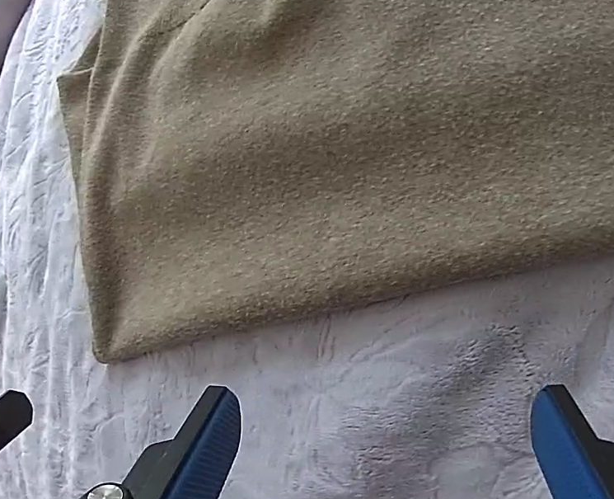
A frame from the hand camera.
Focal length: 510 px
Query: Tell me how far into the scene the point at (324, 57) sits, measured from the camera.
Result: About 22.5 cm
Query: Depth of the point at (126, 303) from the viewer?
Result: About 30.3 cm
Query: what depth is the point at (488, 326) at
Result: About 17.6 cm
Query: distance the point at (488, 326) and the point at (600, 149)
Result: About 7.8 cm
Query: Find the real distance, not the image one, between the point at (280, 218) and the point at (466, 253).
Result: About 9.3 cm
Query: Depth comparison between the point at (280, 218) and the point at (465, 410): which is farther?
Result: The point at (280, 218)
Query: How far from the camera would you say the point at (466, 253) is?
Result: About 17.7 cm
